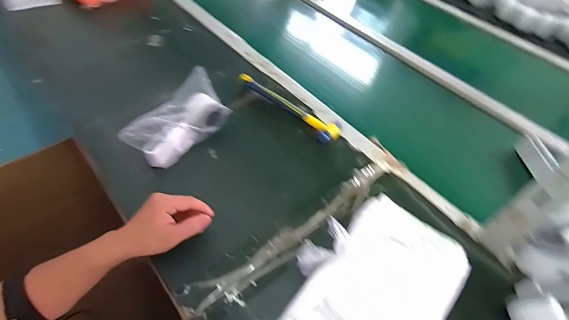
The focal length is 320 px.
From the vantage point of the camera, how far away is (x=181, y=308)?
41.9 cm

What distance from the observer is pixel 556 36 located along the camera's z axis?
3.077 feet

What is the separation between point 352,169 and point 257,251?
0.229m

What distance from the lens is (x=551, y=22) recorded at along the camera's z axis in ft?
3.083

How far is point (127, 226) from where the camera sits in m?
0.433

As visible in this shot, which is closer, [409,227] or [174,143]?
[409,227]

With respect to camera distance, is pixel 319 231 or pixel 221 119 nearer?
pixel 319 231

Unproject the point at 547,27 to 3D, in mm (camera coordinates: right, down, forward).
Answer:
(764, -383, 946)

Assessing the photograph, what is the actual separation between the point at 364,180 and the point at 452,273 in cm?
20.2

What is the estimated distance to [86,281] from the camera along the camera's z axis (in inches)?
16.31

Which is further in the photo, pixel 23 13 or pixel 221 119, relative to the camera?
pixel 23 13

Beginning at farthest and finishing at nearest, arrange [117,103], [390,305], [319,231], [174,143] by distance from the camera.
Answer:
1. [117,103]
2. [174,143]
3. [319,231]
4. [390,305]

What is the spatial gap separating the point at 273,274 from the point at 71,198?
0.617 metres

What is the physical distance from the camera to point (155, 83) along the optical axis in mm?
1440

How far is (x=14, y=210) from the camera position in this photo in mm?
738

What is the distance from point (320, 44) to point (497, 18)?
1.130m

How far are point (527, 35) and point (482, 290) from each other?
2.925 ft

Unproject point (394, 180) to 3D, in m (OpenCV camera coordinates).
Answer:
(0.190, 0.036, 0.556)

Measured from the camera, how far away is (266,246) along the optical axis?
47.9 centimetres

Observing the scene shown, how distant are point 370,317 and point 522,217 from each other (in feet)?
0.805

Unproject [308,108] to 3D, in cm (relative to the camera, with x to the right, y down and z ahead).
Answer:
(5.1, -10.9, 69.0)

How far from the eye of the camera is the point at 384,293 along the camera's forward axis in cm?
40.8

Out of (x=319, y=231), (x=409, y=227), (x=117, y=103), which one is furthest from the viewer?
(x=117, y=103)
